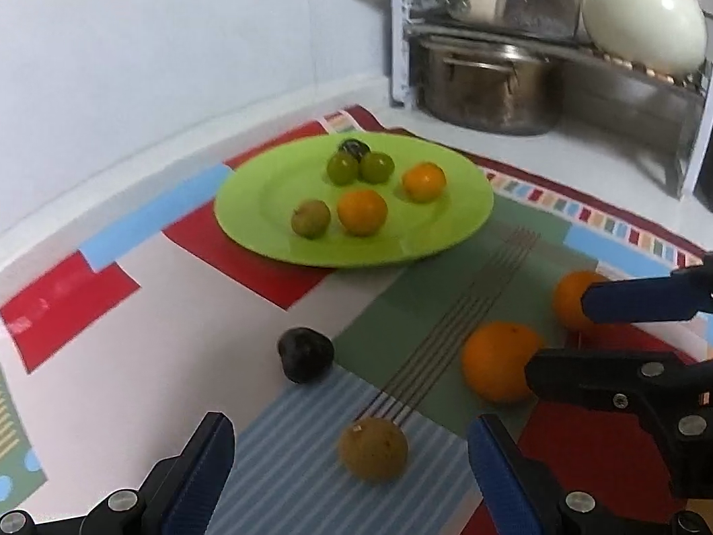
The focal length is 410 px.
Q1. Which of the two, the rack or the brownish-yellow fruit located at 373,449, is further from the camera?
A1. The rack

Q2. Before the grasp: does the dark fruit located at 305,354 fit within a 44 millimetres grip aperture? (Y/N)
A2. Y

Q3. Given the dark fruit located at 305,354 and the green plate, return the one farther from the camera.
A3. The green plate

